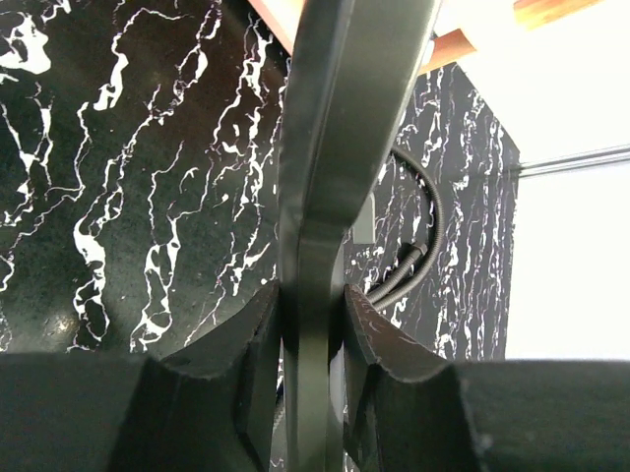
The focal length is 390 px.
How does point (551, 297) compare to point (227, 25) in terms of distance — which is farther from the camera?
point (551, 297)

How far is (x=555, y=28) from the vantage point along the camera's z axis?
0.60 meters

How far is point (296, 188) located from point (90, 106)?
0.839 feet

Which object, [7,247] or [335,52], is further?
[7,247]

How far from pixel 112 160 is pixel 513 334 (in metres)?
0.83

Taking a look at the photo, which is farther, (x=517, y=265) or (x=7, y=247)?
(x=517, y=265)

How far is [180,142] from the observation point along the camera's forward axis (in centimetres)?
32.9

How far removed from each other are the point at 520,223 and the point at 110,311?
87.3 cm

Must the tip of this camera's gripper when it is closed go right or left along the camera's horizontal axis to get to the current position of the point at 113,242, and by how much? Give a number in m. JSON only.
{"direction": "left", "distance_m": 0.151}

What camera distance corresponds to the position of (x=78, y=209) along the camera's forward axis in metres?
0.27

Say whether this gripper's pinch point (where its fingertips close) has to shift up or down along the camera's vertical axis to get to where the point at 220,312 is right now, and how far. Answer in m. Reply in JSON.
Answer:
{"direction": "down", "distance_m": 0.046}

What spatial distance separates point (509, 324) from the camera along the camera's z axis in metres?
0.81

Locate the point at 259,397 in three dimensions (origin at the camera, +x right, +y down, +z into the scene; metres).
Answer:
(-0.013, 0.035, 0.084)

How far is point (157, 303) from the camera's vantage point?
1.013 feet

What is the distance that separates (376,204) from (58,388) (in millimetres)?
496

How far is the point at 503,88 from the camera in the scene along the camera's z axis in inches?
29.41

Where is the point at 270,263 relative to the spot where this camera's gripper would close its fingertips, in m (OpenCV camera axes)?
(-0.045, 0.004, 0.239)

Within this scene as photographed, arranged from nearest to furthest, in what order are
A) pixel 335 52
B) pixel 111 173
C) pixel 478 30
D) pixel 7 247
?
1. pixel 335 52
2. pixel 7 247
3. pixel 111 173
4. pixel 478 30

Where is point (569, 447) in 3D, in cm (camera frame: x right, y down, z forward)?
(2.0, 1.6, 3.0)

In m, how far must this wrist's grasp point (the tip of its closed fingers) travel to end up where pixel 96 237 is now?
0.21

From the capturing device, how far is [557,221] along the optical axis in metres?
0.86

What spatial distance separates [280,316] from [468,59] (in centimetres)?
73.7

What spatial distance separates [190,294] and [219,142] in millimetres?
141

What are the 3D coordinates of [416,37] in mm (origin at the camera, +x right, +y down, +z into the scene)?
(20, -41, 77)

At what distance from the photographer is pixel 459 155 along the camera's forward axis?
690 millimetres

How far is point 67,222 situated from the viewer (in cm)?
26.8

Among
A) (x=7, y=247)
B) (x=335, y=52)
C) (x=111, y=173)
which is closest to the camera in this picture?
(x=335, y=52)
